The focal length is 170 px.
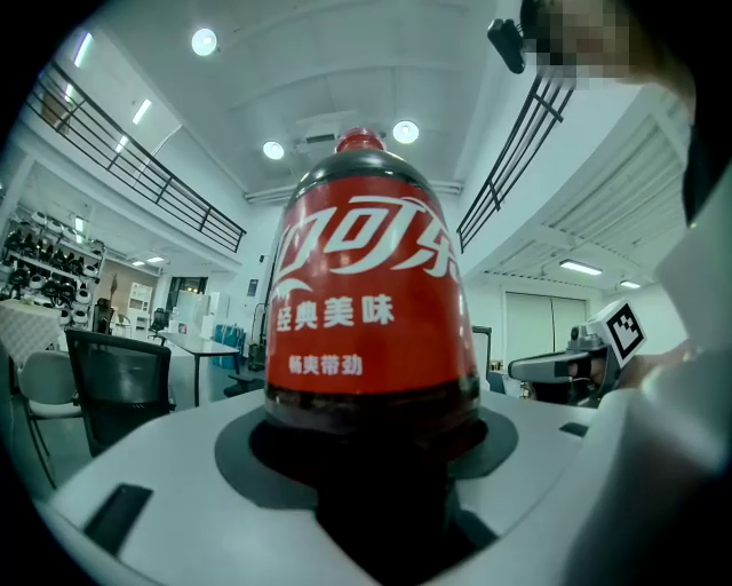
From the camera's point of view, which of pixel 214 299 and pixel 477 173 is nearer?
pixel 477 173

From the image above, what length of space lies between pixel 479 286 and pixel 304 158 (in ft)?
16.470

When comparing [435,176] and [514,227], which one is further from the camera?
[435,176]

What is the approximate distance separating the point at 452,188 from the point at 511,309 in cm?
319.4

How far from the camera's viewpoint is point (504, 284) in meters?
3.333

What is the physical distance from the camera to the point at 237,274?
3850 millimetres

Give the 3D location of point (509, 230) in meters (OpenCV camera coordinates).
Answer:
(1.736, -0.798, 1.704)

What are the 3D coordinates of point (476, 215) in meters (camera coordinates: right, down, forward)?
(2.054, -1.517, 2.803)

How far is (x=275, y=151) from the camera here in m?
2.929

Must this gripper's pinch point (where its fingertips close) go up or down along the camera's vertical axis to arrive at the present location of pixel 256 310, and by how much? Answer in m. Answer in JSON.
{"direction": "down", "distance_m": 0.301}

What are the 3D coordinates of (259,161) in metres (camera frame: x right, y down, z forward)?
(-2.679, -3.286, 3.199)

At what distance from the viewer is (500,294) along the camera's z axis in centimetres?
333.5

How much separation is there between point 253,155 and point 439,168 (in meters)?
4.421

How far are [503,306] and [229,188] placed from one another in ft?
23.725

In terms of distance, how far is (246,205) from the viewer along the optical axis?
402.4 cm

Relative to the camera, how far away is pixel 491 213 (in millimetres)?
2235

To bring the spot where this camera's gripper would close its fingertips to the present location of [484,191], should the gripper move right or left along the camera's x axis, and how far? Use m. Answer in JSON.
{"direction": "right", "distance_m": 2.001}

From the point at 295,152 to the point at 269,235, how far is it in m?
2.146

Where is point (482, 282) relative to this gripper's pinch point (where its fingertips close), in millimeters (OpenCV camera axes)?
(2508, -348, 3306)

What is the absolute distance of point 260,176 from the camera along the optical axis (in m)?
3.654

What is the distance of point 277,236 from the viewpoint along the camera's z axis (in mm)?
4032

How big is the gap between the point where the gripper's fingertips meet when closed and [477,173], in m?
4.170

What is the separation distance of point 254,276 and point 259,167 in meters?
2.812

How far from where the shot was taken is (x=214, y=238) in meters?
3.211

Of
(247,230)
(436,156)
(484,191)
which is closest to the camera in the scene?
(484,191)

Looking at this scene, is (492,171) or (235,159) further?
(235,159)

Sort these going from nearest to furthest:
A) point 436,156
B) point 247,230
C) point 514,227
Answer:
1. point 514,227
2. point 436,156
3. point 247,230
